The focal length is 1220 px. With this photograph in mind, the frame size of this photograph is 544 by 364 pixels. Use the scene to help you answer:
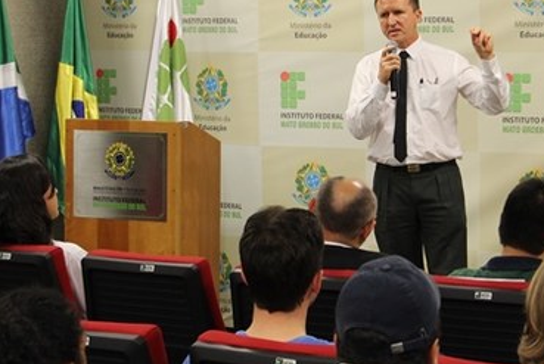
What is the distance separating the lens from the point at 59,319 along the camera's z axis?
2.36m

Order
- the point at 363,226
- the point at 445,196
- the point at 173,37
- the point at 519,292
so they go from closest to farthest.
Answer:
the point at 519,292 → the point at 363,226 → the point at 445,196 → the point at 173,37

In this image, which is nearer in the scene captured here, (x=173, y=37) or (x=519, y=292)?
(x=519, y=292)

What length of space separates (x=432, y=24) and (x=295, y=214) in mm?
3695

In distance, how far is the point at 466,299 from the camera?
366 centimetres

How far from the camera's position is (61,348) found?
2.32 m

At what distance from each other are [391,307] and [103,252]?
1920mm

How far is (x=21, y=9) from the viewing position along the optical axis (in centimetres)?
751

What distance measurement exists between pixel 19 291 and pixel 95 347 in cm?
62

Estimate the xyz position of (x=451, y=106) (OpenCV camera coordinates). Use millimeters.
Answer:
(870, -364, 5861)

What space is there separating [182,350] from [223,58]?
12.0ft

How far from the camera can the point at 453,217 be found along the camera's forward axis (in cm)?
572

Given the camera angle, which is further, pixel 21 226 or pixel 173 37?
pixel 173 37

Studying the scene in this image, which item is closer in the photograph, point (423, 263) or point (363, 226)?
point (363, 226)

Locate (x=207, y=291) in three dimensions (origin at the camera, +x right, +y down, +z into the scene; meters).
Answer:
(-0.20, 0.34, 3.80)

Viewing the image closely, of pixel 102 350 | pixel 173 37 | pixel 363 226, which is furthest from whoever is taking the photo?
pixel 173 37

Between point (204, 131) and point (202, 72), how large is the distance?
0.70 metres

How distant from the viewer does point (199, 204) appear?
268 inches

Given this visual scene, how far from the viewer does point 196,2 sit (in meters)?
7.43

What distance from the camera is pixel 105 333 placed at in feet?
9.90

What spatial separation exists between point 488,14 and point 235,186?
1.86m

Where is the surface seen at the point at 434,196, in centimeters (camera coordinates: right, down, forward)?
(77, 7, 573)

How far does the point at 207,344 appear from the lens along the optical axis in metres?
2.91
